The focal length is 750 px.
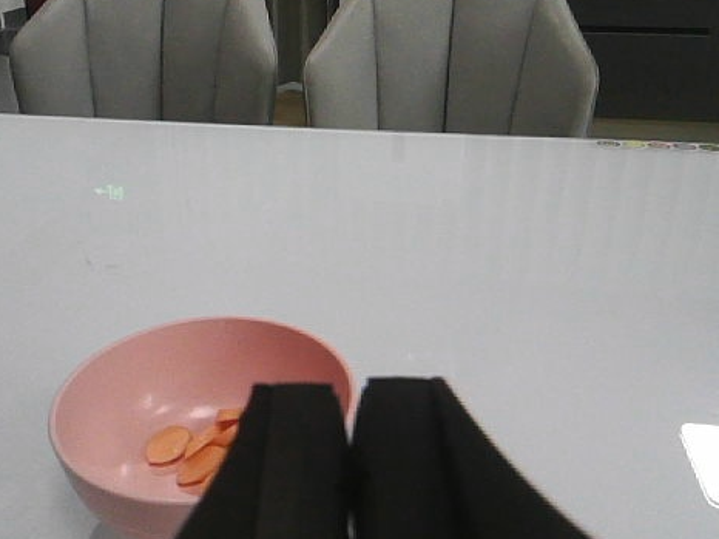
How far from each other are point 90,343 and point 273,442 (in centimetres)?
41.5

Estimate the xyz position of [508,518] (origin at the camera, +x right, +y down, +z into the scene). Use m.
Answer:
(0.015, 0.025, 0.079)

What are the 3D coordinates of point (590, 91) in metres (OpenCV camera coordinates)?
(0.335, -0.258, 1.099)

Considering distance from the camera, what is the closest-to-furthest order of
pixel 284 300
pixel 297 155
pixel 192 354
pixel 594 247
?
pixel 192 354
pixel 284 300
pixel 594 247
pixel 297 155

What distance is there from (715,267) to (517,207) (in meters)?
0.170

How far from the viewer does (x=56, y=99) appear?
1.256 metres

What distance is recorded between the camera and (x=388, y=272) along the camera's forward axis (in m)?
0.570

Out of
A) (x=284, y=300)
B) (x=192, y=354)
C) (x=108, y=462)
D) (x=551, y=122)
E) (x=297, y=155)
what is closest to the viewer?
(x=108, y=462)

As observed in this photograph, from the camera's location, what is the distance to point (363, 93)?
1203 millimetres

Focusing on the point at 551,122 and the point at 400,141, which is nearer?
the point at 400,141

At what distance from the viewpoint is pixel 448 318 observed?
51.2cm

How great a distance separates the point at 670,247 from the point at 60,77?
3.389 ft

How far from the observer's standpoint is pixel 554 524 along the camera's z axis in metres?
0.078

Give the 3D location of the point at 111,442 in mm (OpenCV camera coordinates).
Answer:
(-118, 82, 364)

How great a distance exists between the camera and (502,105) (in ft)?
3.929

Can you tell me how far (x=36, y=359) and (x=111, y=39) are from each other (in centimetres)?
95.9

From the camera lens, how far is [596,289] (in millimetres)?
552

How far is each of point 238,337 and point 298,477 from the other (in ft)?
1.027

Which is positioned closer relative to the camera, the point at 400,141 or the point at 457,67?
the point at 400,141

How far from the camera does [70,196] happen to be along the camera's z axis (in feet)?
2.293

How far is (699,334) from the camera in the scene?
50.1 cm

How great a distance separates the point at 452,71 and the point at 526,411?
0.895 meters
